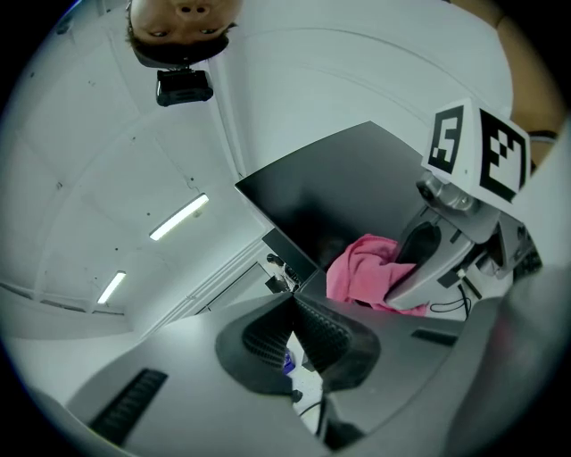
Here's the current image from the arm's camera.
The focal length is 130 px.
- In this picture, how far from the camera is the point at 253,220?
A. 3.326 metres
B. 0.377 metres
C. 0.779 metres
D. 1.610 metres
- A.
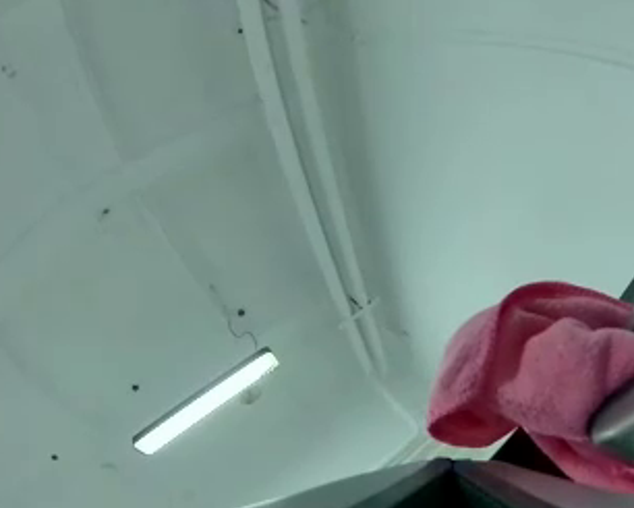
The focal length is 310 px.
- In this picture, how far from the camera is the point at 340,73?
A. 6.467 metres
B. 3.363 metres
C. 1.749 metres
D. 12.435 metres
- C.
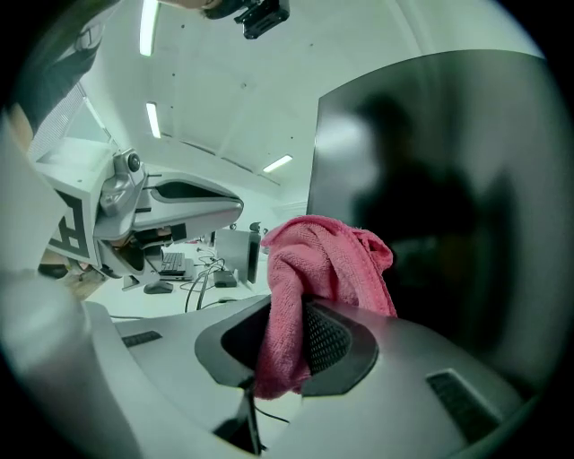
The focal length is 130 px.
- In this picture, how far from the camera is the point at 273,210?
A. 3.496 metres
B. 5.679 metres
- B.
